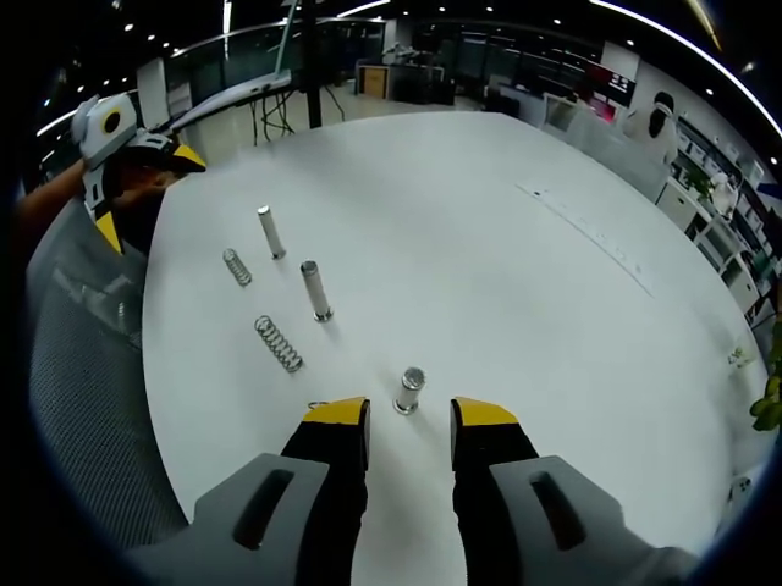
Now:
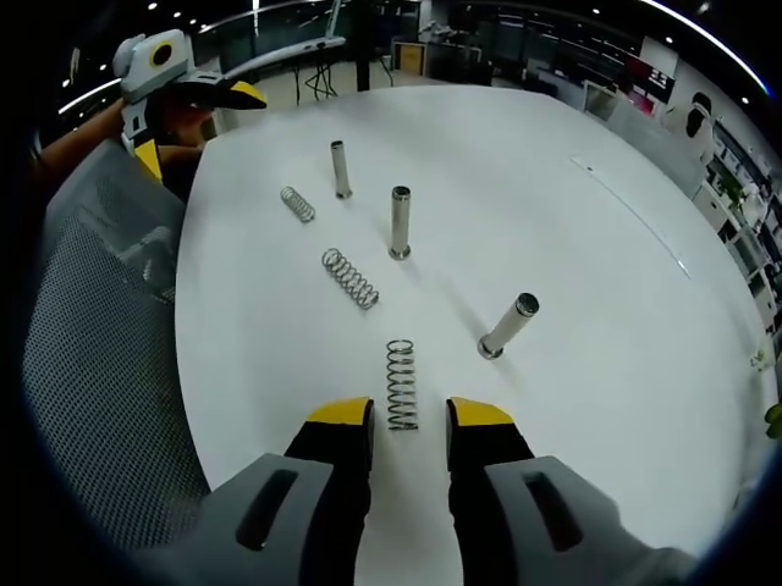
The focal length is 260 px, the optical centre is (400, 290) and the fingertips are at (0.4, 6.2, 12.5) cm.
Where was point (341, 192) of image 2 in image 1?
[276, 252]
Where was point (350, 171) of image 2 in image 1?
[281, 233]
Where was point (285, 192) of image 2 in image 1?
[227, 253]
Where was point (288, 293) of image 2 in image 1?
[230, 356]
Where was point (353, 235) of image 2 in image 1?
[284, 297]
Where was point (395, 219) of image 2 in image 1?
[309, 290]
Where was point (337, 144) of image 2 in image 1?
[265, 212]
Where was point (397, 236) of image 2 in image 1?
[316, 304]
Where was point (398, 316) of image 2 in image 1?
[321, 378]
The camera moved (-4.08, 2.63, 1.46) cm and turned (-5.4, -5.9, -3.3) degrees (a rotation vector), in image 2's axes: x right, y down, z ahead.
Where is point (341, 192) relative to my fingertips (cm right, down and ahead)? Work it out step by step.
Same point in image 1: (276, 252)
Lens distortion: too large to triangulate
Depth by eye ≈ 23.2 cm
Right of the camera ≈ -5.6 cm
Down from the camera ≈ -9.5 cm
Offset = (right, down, depth) - fingertips = (-5.6, -9.5, 23.2) - (0.4, 6.2, 12.5) = (-6.0, -15.7, 10.7) cm
If I closed now, would that point be between the fingertips? no
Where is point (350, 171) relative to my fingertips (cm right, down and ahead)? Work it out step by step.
Same point in image 1: (281, 233)
Lens distortion: too large to triangulate
Depth by eye ≈ 26.6 cm
Right of the camera ≈ -5.6 cm
Down from the camera ≈ -13.4 cm
Offset = (right, down, depth) - fingertips = (-5.6, -13.4, 26.6) - (0.4, 6.2, 12.5) = (-6.0, -19.6, 14.1) cm
If I closed now, would that point be between the fingertips? no
